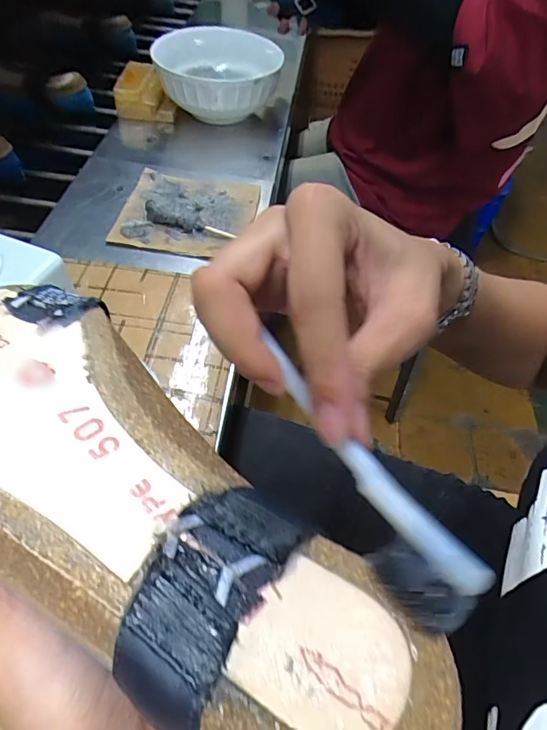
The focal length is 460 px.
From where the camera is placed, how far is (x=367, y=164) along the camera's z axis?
2.480 feet

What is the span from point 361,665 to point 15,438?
10.6cm

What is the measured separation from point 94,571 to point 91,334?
3.07 inches

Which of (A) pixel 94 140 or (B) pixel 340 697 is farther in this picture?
(A) pixel 94 140

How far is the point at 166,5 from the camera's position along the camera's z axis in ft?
3.296

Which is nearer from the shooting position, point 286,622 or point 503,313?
point 286,622

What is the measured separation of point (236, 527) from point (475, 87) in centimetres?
54.8

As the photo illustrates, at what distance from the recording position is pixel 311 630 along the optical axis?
11.1 cm

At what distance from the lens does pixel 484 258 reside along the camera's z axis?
1765mm

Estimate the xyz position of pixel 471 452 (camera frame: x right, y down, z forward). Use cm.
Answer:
(56.0, 24.9, 129.5)

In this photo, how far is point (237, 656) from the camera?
0.106 meters

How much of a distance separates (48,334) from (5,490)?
0.191 feet

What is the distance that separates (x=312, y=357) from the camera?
5.78 inches

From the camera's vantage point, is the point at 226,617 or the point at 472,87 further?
the point at 472,87

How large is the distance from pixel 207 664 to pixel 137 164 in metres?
0.600

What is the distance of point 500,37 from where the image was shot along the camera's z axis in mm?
456

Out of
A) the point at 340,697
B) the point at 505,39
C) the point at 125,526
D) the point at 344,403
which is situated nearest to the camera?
the point at 340,697

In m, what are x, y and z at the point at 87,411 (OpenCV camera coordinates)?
(-0.056, 0.014, 0.138)

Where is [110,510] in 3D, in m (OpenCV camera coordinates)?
(-0.044, 0.039, 0.123)

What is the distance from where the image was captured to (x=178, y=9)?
102.2cm

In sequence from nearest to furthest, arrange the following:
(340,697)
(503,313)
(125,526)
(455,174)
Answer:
(340,697)
(125,526)
(503,313)
(455,174)

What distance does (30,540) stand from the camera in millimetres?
114

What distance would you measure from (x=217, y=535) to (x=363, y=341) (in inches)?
3.43
